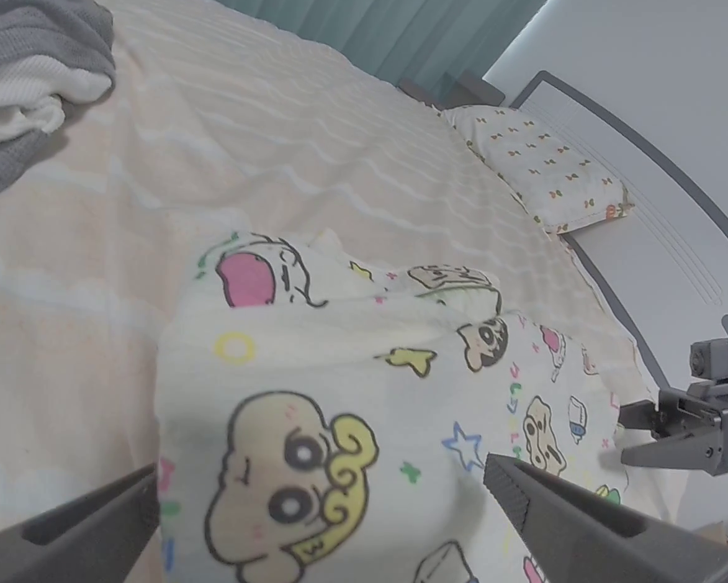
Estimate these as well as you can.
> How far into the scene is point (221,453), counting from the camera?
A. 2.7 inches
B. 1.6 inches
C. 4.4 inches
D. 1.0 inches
A
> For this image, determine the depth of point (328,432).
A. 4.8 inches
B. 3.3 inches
B
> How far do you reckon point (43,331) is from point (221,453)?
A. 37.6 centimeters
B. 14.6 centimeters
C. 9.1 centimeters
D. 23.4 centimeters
C
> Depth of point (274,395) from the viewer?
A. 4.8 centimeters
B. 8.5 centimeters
B
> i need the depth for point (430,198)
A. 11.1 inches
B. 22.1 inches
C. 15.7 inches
C
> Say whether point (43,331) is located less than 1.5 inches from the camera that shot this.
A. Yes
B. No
B
